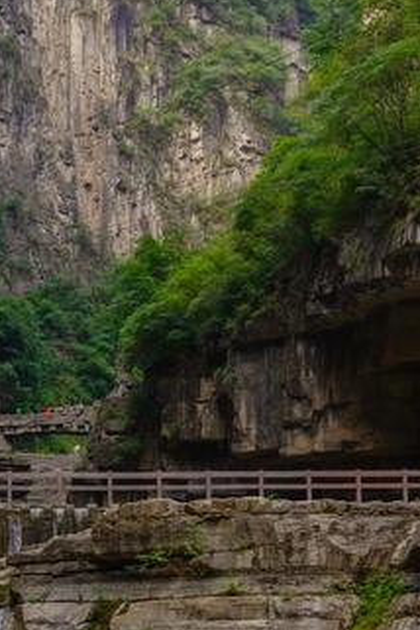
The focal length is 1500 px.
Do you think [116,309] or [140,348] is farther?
[116,309]

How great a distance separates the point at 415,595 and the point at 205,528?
157 inches

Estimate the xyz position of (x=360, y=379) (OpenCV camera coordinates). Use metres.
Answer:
(4.05, 1.74, 40.64)

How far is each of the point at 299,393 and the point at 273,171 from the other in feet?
22.9

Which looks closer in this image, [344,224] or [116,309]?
[344,224]

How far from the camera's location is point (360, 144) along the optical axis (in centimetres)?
3723

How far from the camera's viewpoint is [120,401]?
5360 centimetres

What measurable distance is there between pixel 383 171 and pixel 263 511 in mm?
12632

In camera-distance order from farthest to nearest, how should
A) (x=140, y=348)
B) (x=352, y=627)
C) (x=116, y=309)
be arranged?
(x=116, y=309) > (x=140, y=348) > (x=352, y=627)

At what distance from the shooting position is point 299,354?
42099mm

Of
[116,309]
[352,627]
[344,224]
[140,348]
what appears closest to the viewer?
[352,627]

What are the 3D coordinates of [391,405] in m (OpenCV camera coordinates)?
(4.88, 2.42, 40.60)

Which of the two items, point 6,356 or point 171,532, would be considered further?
point 6,356

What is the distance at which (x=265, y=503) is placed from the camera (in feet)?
86.9

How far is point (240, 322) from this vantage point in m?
44.0

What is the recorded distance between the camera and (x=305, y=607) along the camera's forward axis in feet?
82.1

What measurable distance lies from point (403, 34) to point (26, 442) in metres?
35.8

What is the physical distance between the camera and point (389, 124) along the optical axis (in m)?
36.3

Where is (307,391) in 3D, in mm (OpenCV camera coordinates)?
(2690, 2108, 41757)

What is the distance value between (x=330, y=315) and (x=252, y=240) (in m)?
6.03

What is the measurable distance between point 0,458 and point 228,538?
30.4 metres

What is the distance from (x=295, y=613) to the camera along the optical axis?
2497 centimetres

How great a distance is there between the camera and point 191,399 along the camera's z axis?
158ft
